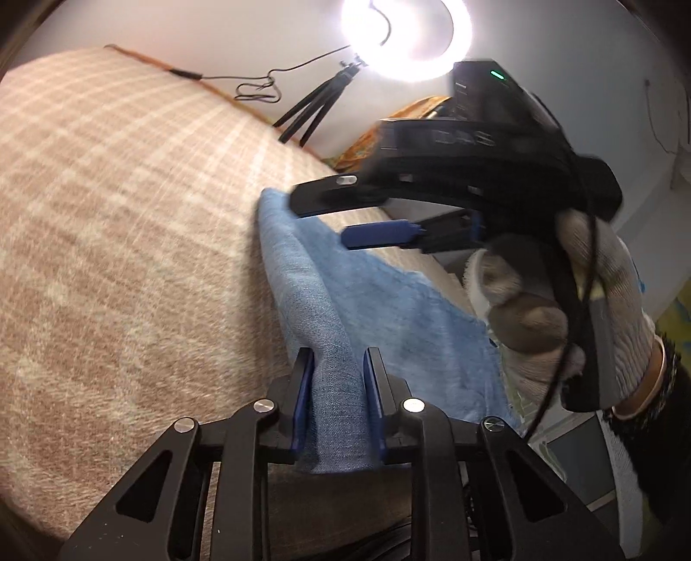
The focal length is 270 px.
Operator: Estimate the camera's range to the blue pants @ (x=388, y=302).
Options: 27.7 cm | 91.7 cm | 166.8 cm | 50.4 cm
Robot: 27.7 cm
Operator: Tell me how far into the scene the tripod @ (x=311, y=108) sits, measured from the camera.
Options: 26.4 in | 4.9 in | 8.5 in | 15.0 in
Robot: 15.0 in
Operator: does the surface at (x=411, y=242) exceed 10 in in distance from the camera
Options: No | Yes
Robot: No
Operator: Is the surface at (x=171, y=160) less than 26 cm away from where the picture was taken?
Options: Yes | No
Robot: Yes
